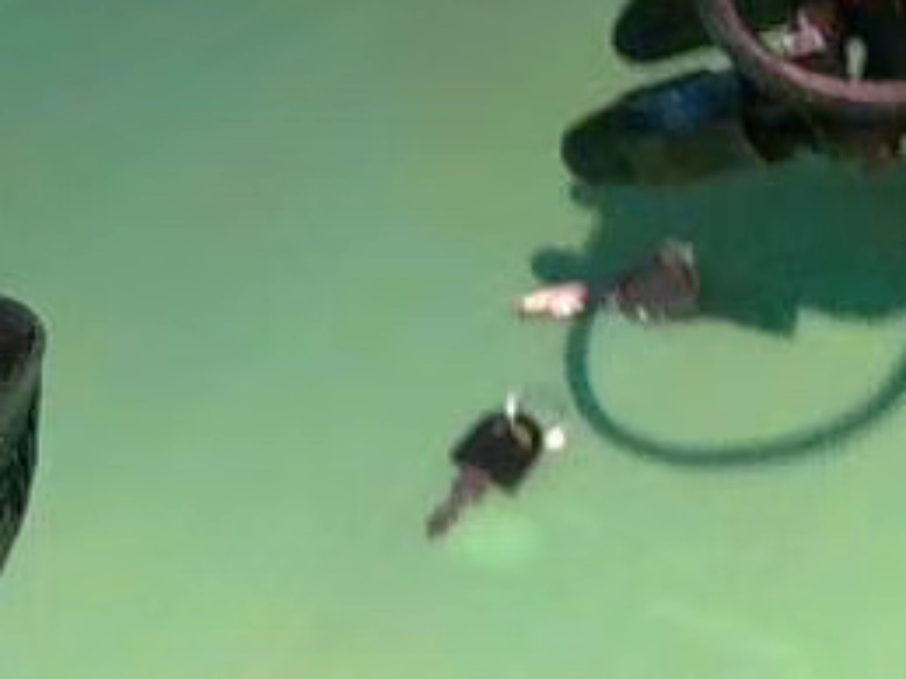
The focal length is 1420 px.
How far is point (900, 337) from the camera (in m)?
0.395
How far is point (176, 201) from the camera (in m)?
0.458
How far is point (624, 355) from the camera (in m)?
0.401
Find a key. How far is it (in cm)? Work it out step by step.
Pixel: (498, 449)
Edges: (435, 510), (532, 419)
Apparent size = √((532 − 435)² + (510 − 419)²) = 133 px
True size ≈ 3.6 cm
Distance from the camera = focal length × true size / apparent size = 1420 × 3.6 / 133 = 38.4 cm
